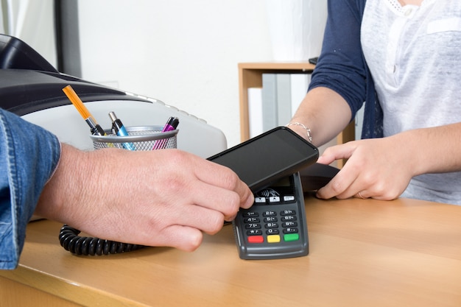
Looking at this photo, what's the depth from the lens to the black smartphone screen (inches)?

37.4

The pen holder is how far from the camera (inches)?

37.0

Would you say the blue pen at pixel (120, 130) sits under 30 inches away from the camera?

No.

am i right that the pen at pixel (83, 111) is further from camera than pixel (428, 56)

No.

